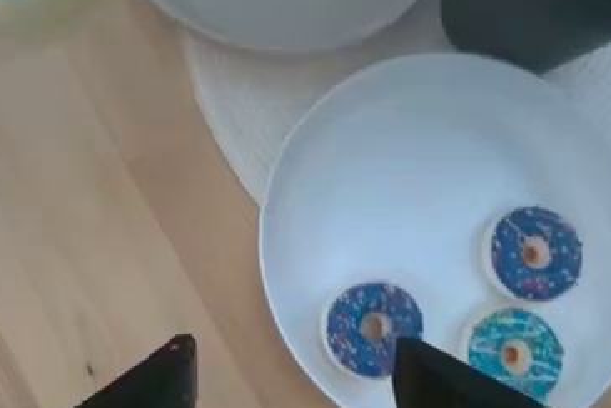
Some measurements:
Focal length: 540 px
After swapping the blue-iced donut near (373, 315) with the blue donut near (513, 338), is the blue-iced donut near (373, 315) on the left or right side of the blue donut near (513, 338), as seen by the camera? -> Right.
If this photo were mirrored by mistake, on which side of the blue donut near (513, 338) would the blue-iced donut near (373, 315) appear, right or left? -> Right.
